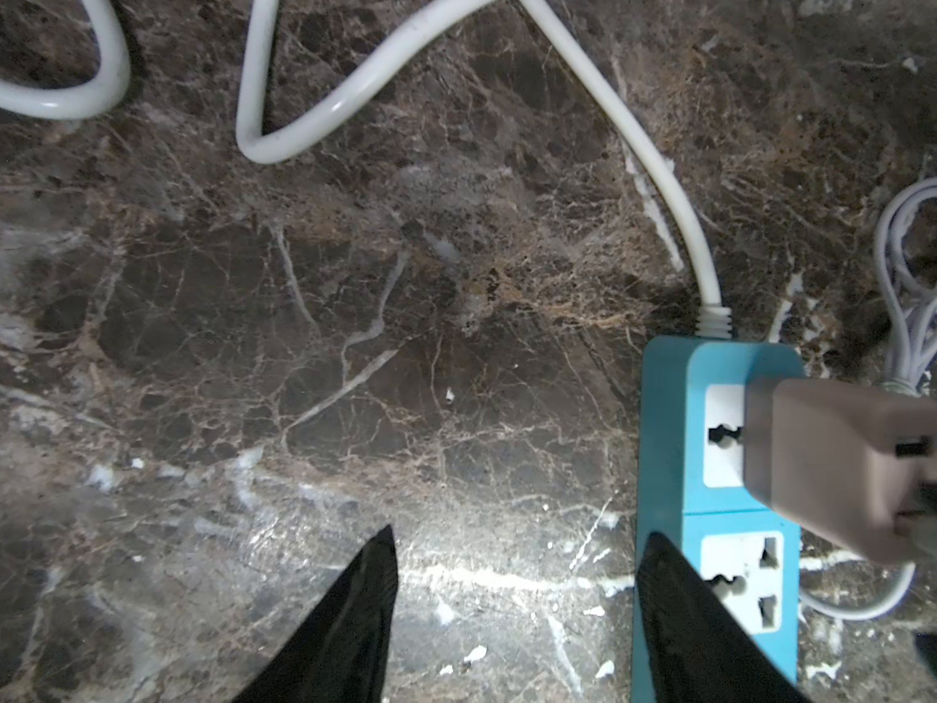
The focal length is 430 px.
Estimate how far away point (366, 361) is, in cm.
15.7
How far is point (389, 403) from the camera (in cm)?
15.8
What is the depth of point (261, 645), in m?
0.148
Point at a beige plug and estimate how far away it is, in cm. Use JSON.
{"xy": [834, 462], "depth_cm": 11.8}
